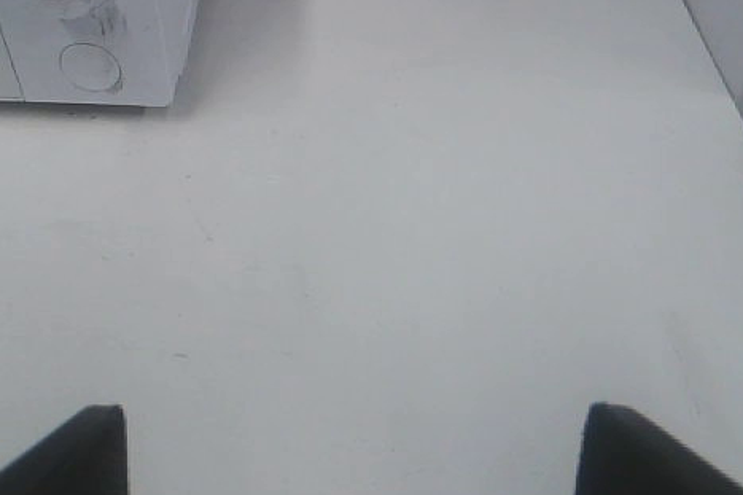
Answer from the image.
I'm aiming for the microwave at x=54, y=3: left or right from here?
Left.
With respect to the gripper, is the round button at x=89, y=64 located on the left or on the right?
Left.
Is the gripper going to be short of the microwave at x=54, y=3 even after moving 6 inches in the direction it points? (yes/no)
Yes.
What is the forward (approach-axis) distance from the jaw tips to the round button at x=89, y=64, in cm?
~39.7 centimeters.
